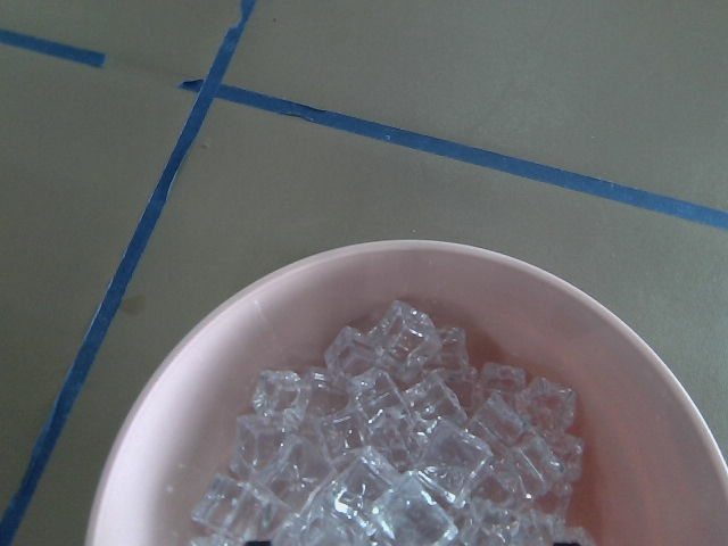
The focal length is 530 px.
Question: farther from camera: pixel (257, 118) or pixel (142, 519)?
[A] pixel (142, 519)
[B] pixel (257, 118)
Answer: [B] pixel (257, 118)

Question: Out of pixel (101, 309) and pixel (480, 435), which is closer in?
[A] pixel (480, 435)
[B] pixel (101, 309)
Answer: [A] pixel (480, 435)

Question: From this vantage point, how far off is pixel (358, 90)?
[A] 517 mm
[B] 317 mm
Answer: [B] 317 mm

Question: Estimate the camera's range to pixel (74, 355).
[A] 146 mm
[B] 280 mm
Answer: [B] 280 mm

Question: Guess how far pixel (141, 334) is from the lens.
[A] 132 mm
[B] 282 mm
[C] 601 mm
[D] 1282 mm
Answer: [B] 282 mm

